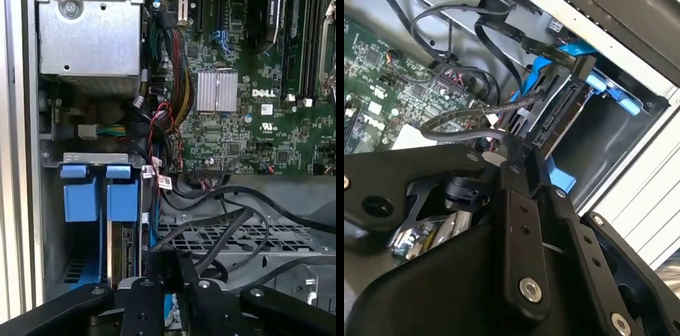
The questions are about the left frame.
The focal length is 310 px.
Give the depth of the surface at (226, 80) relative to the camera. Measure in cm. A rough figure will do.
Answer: 34 cm
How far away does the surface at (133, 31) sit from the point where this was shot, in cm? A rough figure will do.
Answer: 19 cm
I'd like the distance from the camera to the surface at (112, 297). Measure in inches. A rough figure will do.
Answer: 4 in
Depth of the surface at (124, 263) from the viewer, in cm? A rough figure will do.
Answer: 22 cm
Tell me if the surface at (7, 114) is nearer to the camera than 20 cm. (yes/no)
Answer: no
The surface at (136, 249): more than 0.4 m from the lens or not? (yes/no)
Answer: no
